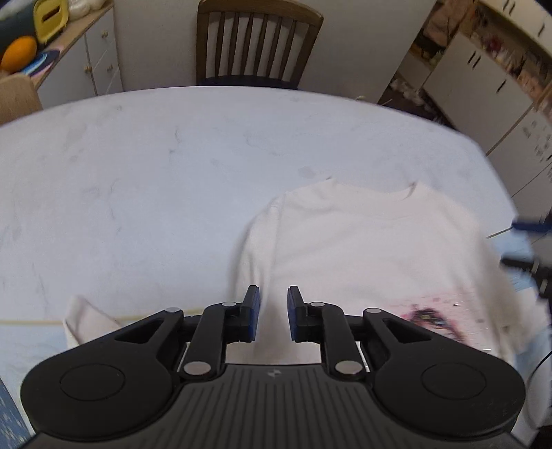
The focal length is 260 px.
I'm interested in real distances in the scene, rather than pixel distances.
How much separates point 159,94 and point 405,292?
0.399 metres

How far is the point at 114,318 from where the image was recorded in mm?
177

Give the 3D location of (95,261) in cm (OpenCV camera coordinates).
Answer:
(-16.0, 2.6, 19.2)

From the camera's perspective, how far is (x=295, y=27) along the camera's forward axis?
0.748m

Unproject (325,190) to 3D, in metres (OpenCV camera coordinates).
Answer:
(0.057, -0.047, 0.287)

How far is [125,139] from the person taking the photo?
254 mm

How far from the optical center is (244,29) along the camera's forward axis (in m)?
0.740

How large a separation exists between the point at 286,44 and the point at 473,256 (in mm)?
947

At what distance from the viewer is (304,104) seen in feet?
1.160

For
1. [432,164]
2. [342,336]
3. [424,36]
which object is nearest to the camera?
[342,336]

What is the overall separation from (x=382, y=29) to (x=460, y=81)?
1446 millimetres

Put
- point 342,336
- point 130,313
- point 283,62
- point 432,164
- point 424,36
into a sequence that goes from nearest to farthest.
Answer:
point 342,336
point 130,313
point 432,164
point 283,62
point 424,36

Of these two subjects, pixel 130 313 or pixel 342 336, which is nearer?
pixel 342 336

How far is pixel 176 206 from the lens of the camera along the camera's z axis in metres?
0.235

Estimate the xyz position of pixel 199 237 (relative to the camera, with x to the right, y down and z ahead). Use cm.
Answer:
(-6.7, 0.5, 22.7)

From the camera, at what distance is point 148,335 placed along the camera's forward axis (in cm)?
8.0

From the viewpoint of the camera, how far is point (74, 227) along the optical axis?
0.649 feet

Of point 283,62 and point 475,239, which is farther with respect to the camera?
point 283,62

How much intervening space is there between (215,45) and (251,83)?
0.701 ft

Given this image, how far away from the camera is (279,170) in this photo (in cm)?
28.3

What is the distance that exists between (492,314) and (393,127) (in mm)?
342

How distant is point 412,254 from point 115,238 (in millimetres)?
320

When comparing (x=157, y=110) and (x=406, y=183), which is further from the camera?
(x=406, y=183)
